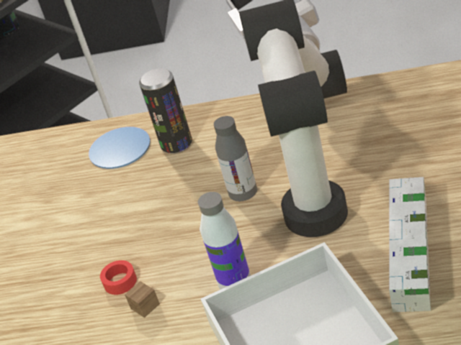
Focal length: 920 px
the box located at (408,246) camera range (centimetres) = 113.8
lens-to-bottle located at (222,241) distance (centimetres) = 113.7
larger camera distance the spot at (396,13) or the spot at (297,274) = spot at (396,13)
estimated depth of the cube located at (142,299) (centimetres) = 118.5
